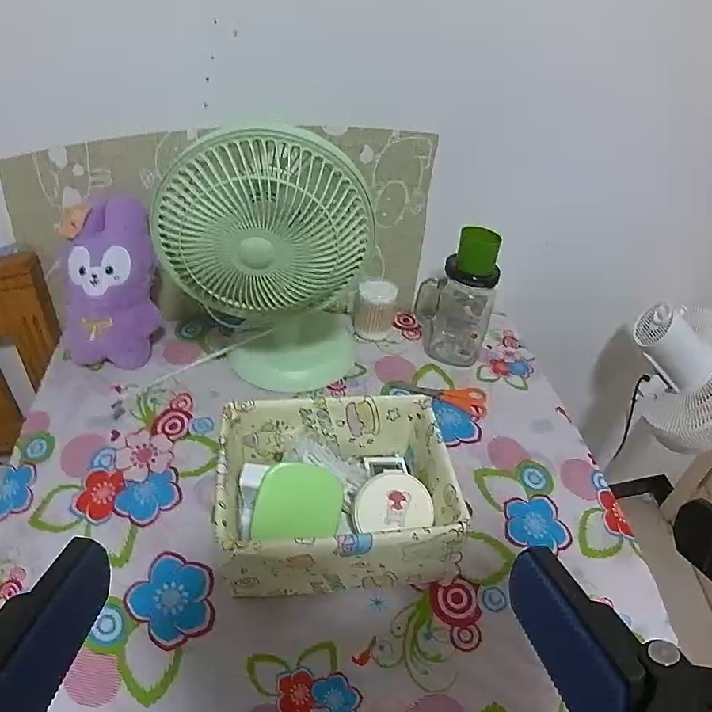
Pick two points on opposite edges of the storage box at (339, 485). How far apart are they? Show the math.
Actual span ≈ 17.6 cm
Endpoints: (335, 398), (344, 588)
Span in pixels = √((344 - 335)² + (588 - 398)²) = 190 px
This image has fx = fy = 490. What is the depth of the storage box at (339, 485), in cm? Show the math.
Distance from the camera = focal length × actual span / span in pixels = 490 × 17.6 / 190 = 45.4 cm
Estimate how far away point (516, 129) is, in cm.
56.2
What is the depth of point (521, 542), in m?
0.45
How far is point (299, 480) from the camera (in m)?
0.41
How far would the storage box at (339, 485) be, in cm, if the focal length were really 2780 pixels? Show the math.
Distance from the camera = focal length × actual span / span in pixels = 2780 × 17.6 / 190 = 257.5 cm
